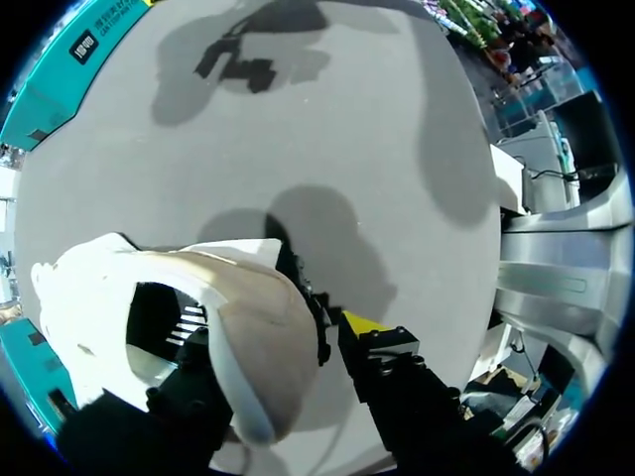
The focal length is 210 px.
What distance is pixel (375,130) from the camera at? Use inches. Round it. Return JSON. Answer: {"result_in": 7}
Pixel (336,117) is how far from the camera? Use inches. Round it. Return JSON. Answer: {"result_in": 6}
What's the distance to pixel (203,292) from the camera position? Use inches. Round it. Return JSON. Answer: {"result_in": 3}
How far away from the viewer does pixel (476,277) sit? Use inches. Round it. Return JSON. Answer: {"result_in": 7}
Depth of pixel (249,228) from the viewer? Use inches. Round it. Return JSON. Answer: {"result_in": 6}
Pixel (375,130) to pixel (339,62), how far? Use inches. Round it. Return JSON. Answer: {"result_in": 4}
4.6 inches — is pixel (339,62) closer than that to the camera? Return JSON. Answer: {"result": false}
